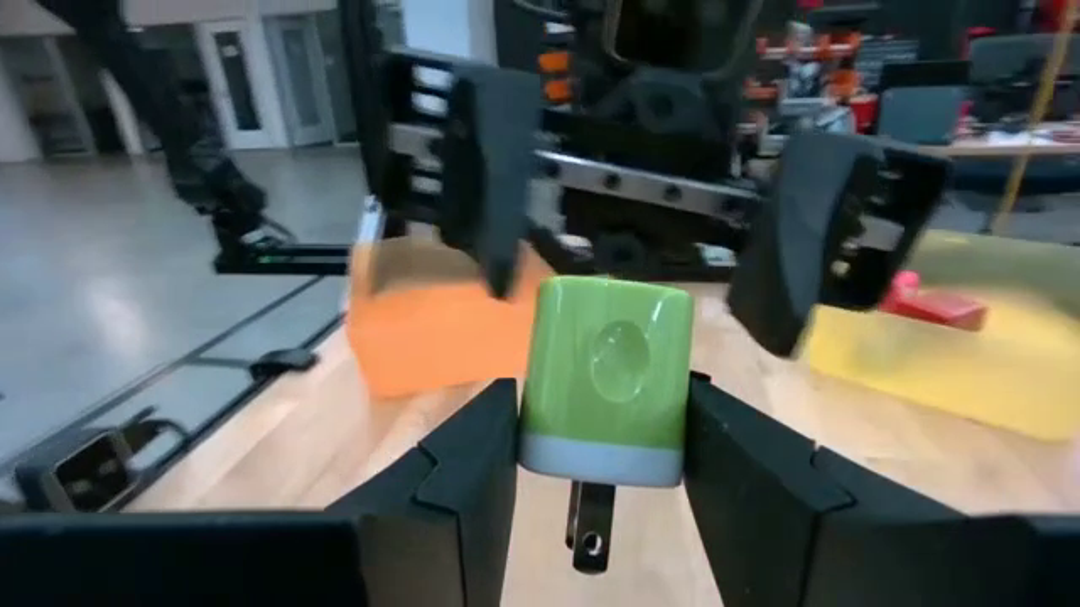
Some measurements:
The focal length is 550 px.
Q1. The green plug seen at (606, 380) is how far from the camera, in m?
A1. 0.094 m

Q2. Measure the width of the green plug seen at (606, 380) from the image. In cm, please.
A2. 2.9 cm

